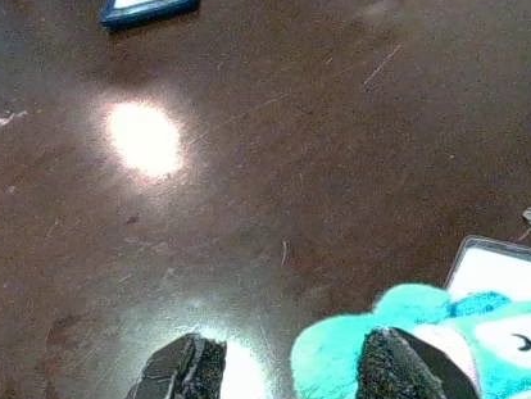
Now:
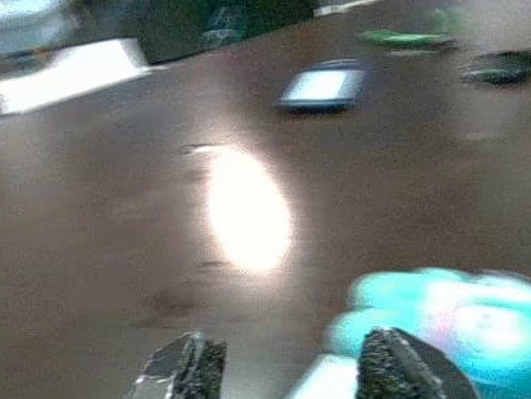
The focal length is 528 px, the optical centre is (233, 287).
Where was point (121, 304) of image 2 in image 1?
out of view
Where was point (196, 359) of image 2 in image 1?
on the gripper
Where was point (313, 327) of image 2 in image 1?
hidden
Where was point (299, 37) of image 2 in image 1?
out of view
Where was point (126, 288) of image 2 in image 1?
out of view
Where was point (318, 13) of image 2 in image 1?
out of view
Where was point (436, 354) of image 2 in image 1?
on the gripper
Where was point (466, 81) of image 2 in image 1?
out of view
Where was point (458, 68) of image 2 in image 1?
out of view
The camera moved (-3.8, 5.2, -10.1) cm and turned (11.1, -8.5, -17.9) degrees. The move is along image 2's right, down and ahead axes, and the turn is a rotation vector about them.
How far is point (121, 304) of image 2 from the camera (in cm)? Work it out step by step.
Match in image 1: out of view, so can't triangulate
Depth by eye ≈ 34.0 cm
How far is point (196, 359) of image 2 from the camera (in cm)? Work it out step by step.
Match in image 1: it moves with the camera, so can't triangulate
Depth by eye ≈ 9.4 cm
